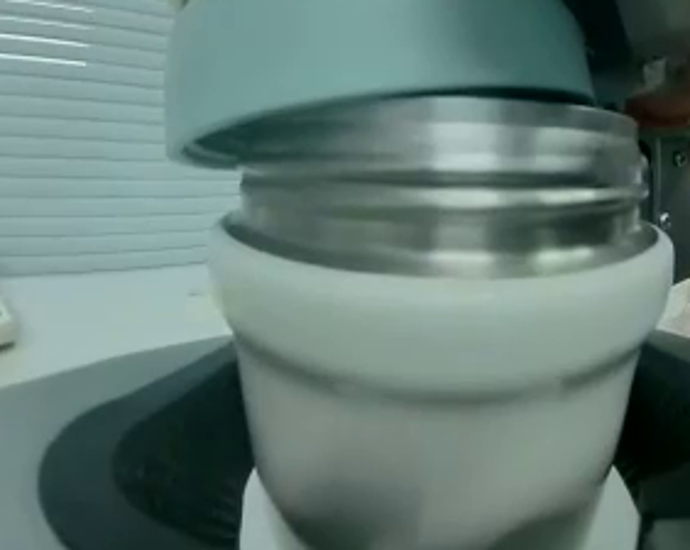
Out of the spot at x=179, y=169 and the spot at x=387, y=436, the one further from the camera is the spot at x=179, y=169.
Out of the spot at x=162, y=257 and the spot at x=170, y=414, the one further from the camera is the spot at x=162, y=257.
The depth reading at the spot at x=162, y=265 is 0.495 m.
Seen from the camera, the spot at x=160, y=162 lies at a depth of 0.448 m.
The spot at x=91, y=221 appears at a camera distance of 0.431 m.
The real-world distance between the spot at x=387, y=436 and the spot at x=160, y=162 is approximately 0.475 m.
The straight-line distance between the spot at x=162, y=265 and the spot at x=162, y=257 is 0.010 m.
